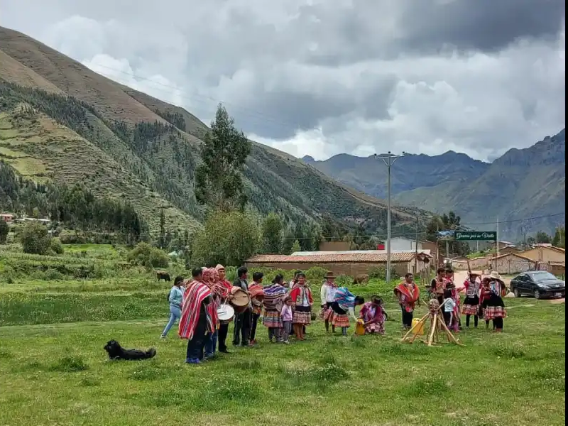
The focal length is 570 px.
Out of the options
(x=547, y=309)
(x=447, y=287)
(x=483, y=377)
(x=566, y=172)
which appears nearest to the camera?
(x=566, y=172)

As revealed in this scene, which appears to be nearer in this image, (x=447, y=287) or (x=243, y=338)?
(x=243, y=338)

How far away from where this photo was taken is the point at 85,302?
26.3 meters

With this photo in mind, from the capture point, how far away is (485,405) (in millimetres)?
7928

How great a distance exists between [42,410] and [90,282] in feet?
128

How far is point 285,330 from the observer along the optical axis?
14664 mm

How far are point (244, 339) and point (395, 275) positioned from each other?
34956mm

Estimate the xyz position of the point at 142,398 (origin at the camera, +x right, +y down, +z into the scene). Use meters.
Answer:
(-2.04, 2.68, 8.19)

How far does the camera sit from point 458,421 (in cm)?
714

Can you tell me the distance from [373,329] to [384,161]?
27014 millimetres

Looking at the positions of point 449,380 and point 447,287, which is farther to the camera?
point 447,287

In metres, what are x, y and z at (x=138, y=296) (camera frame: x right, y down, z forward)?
(-7.50, 4.29, 29.23)

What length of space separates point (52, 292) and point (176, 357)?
84.0 ft

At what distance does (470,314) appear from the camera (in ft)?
58.4

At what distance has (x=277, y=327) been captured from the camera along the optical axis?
14.6 m

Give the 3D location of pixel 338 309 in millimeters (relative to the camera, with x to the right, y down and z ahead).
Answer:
(1500, 2677, 15734)

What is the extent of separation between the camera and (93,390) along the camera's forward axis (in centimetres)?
873

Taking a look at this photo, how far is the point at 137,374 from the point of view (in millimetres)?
9753

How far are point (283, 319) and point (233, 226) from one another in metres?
37.6

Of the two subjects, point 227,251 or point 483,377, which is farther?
point 227,251

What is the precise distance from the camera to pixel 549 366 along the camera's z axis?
10336 millimetres

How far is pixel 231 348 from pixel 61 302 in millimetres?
15449

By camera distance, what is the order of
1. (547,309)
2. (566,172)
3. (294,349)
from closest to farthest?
(566,172) → (294,349) → (547,309)
